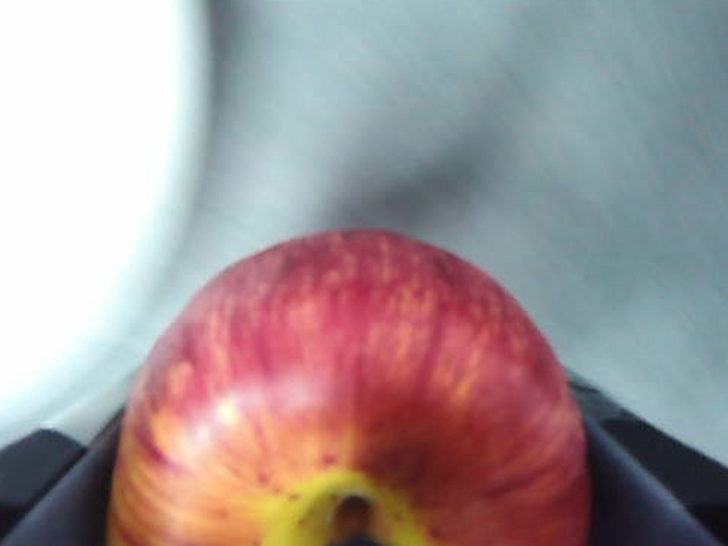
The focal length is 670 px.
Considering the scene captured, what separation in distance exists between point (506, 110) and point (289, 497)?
0.377 feet

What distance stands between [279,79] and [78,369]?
0.302ft

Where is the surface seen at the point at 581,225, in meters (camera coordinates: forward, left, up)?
(0.171, -0.055, 0.012)

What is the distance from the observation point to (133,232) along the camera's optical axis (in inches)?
6.66

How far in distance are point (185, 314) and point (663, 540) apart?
2.94 inches

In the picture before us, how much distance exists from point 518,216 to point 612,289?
0.030 meters

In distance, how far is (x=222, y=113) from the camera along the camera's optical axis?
16.9 centimetres

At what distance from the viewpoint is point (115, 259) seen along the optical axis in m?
0.170

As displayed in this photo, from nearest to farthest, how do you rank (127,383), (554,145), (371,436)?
(371,436)
(127,383)
(554,145)

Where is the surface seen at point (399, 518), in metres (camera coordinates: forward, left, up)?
(0.089, -0.005, -0.032)

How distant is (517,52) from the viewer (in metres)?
0.165

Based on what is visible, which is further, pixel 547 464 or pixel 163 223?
pixel 163 223

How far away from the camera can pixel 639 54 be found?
0.164 m

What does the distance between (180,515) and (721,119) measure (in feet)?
0.499

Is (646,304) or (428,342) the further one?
(646,304)

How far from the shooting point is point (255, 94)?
0.168 metres

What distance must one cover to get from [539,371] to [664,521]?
28 mm

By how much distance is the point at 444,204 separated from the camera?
0.172 meters

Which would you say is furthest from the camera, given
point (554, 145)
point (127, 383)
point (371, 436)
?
point (554, 145)

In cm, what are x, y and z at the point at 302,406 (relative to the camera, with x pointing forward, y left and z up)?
(8.6, 0.8, -1.7)

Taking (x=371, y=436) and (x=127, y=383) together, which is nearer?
(x=371, y=436)

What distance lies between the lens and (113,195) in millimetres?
166

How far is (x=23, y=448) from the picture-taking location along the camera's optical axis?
0.094 metres
